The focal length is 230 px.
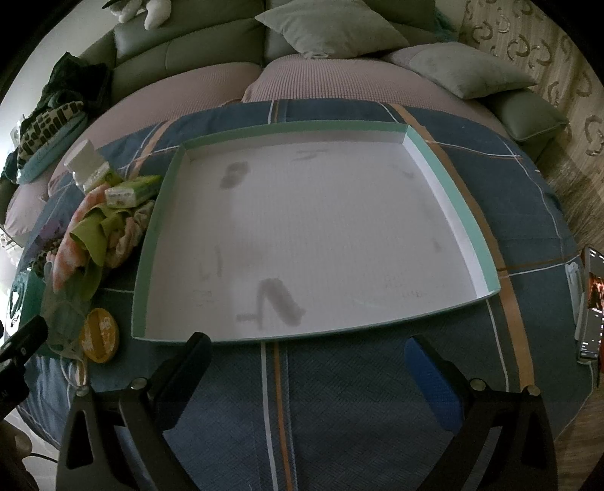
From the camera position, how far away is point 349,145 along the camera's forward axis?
24.8cm

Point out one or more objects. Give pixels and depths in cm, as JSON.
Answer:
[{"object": "shallow mint-rimmed tray", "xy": [453, 196], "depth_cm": 18.8}]

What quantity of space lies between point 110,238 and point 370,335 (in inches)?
9.79

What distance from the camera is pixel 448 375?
68 mm

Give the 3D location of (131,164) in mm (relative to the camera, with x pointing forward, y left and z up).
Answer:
(258, 268, 157)

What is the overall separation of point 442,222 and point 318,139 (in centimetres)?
16.8

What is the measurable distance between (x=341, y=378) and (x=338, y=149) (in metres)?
0.23

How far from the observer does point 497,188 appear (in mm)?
223

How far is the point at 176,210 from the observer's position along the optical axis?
207mm

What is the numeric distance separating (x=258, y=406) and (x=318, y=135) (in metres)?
0.28

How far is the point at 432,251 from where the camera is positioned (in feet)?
0.60

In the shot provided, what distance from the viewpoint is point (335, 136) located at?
24.5 cm

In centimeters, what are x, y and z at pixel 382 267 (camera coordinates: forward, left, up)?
(17.7, -6.1, -0.1)

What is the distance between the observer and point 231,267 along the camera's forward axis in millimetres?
178

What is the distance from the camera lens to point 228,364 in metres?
0.14

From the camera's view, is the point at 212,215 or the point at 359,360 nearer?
the point at 359,360

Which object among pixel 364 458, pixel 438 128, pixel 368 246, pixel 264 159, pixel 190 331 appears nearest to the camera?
pixel 364 458
